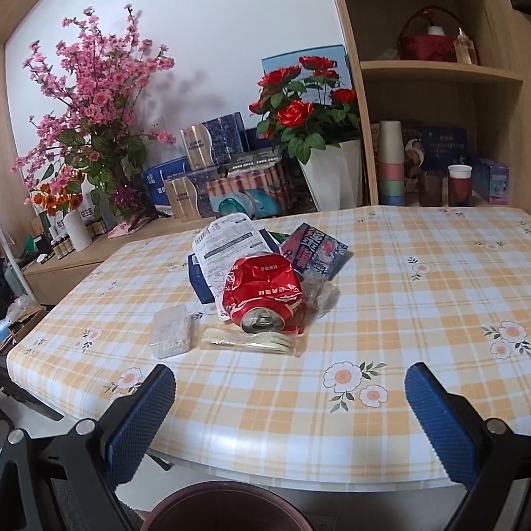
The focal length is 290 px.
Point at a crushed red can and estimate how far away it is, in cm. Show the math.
Pixel: (263, 296)
Edges: (223, 296), (301, 289)
Size in pixels = √((301 - 223)² + (296 - 289)²) = 78 px
Real size ≈ 10.0 cm
Distance = focal length · real size / size in pixels = 290 · 10.0 / 78 = 37.2 cm
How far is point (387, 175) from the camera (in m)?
0.635
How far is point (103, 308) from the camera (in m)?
0.491
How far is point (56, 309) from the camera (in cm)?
54.1
